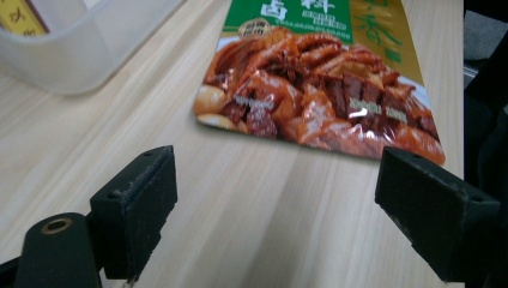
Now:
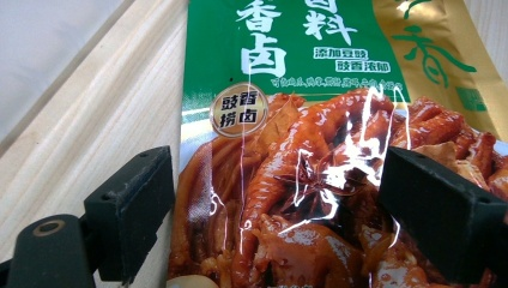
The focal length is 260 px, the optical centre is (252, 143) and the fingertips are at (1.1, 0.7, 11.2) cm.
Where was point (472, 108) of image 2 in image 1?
[392, 59]
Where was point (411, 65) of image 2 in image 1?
[360, 30]
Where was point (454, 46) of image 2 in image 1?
[392, 30]
